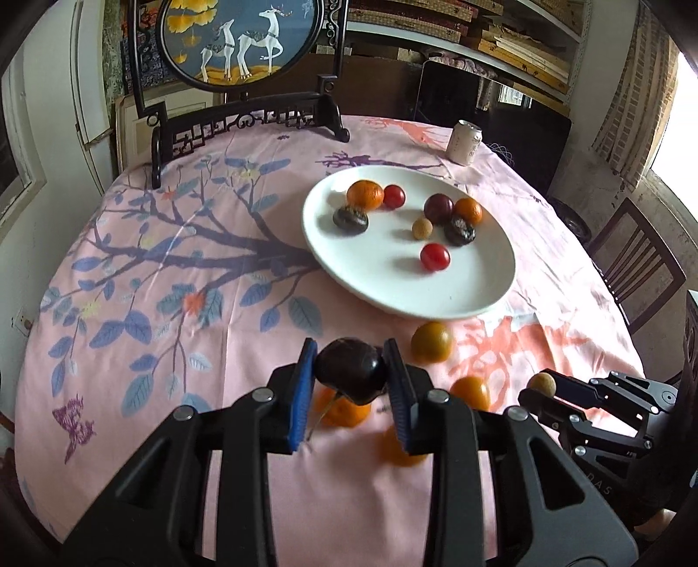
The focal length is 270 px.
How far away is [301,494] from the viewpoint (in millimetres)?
140

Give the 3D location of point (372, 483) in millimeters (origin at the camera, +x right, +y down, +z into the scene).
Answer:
(17, 149, 151)

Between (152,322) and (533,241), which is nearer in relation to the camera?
(152,322)

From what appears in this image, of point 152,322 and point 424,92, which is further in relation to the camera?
point 424,92

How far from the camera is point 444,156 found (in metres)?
0.518

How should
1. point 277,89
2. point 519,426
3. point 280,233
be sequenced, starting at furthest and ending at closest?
point 277,89, point 280,233, point 519,426

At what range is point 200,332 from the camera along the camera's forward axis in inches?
8.31

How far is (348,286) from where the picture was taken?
22.2cm

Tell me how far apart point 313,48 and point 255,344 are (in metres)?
1.277

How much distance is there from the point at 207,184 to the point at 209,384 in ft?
1.010

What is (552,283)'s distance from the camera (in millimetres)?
304

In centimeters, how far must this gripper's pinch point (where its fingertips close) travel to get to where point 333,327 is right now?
10.5

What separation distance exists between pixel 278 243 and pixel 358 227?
0.091m

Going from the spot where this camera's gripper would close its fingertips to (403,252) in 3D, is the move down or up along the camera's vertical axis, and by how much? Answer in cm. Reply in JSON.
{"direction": "up", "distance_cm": 6.2}

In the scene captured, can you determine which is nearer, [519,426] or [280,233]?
[519,426]

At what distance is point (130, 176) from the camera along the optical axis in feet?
1.178

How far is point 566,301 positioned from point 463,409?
0.349 meters

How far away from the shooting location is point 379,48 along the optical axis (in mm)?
910

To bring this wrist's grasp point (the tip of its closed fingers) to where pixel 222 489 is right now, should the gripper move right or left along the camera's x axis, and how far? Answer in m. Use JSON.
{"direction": "left", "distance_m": 0.028}

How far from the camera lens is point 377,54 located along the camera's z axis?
0.928 m

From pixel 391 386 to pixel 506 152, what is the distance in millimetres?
1476

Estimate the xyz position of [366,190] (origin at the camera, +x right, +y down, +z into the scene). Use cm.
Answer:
(2.1, -10.4, 31.1)

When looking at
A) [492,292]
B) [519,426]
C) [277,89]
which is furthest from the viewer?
[277,89]

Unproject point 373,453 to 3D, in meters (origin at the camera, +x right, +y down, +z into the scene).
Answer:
(0.018, 0.131, 0.167)

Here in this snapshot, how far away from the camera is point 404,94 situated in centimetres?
99.2

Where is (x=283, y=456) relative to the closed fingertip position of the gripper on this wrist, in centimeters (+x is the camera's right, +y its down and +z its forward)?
(-4.7, 9.6, 2.8)

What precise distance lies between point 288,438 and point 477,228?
1.152ft
